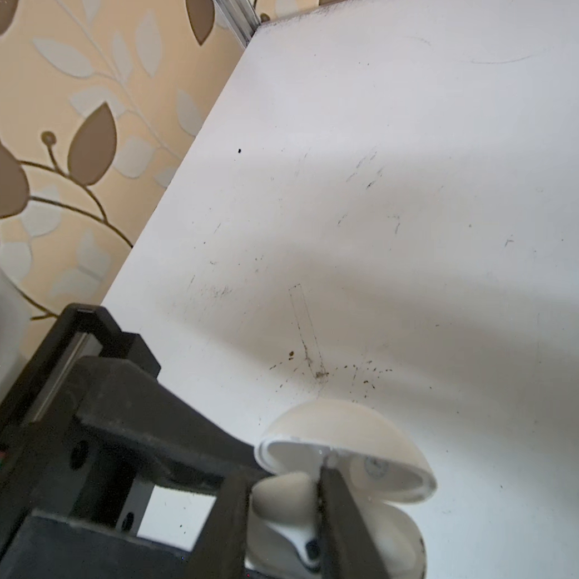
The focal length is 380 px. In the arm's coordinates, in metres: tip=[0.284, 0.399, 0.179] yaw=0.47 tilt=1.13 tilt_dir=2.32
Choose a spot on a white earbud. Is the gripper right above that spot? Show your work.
White earbud: pixel (281, 495)
Where the gripper would land: (425, 520)
Offset right in the picture ≈ 0.002 m
Offset up in the picture ≈ -0.001 m
Picture right, in the arm's axes = (cos(yaw), sin(yaw)) = (cos(0.47), sin(0.47)) = (0.892, 0.453)
Picture up, in the arm's axes = (-sin(yaw), cos(yaw)) = (-0.453, 0.892)
Move = offset right · picture right + offset up · picture up = 0.002 · (0.892, 0.453) + (-0.001) · (-0.453, 0.892) = (0.002, 0.000) m
Goal = tip + move = (0.284, 0.399) + (0.002, 0.000) = (0.286, 0.399) m
Distance to move = √(0.002² + 0.000²) = 0.002 m
Lined up (within 0.02 m)? 0.002 < 0.02, so yes
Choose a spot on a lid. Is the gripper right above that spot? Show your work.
Lid: pixel (347, 441)
Where the gripper would land: (425, 520)
Offset right in the picture ≈ 0.017 m (measured in the arm's xy plane; from this camera angle, the point appears left of the landing spot)
Offset up in the picture ≈ 0.012 m
Picture right, in the arm's axes = (cos(yaw), sin(yaw)) = (cos(0.47), sin(0.47)) = (0.892, 0.453)
Picture up, in the arm's axes = (-sin(yaw), cos(yaw)) = (-0.453, 0.892)
Move = offset right · picture right + offset up · picture up = 0.017 · (0.892, 0.453) + 0.012 · (-0.453, 0.892) = (0.010, 0.018) m
Goal = tip + move = (0.284, 0.399) + (0.010, 0.018) = (0.294, 0.417) m
Distance to move = √(0.010² + 0.018²) = 0.021 m
Lined up (within 0.02 m)? 0.021 ≥ 0.02, so no
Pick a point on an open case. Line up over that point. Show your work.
Open case: pixel (392, 538)
Where the gripper would land: (425, 520)
Offset right in the picture ≈ 0.021 m (measured in the arm's xy plane; from this camera angle, the point appears left of the landing spot)
Offset up in the picture ≈ -0.009 m
Picture right, in the arm's axes = (cos(yaw), sin(yaw)) = (cos(0.47), sin(0.47)) = (0.892, 0.453)
Picture up, in the arm's axes = (-sin(yaw), cos(yaw)) = (-0.453, 0.892)
Move = offset right · picture right + offset up · picture up = 0.021 · (0.892, 0.453) + (-0.009) · (-0.453, 0.892) = (0.023, 0.001) m
Goal = tip + move = (0.284, 0.399) + (0.023, 0.001) = (0.307, 0.400) m
Distance to move = √(0.023² + 0.001²) = 0.023 m
Already lined up (within 0.02 m)? 0.023 ≥ 0.02, so no
